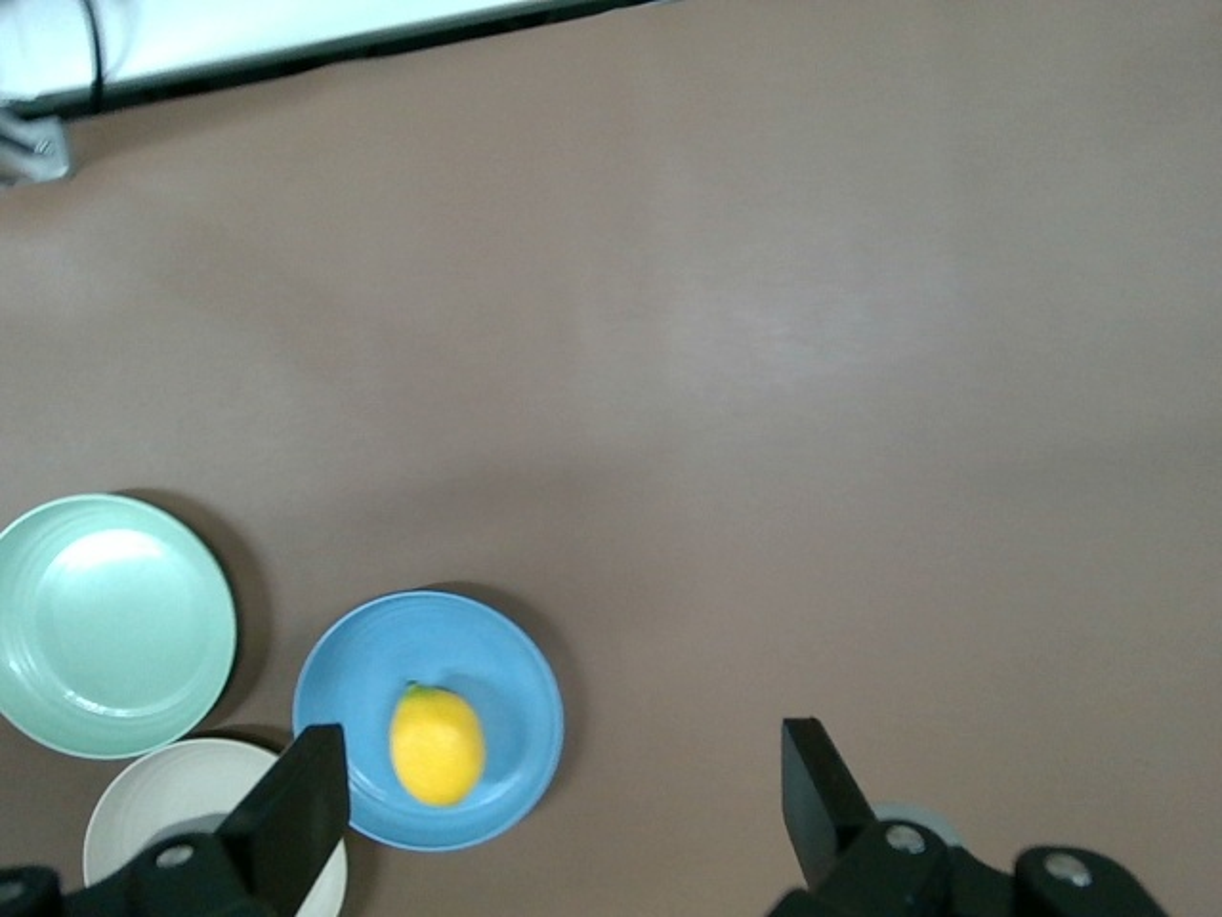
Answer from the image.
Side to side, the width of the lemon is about 6 centimeters.
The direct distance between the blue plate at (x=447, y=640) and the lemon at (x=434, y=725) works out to 7 centimeters.
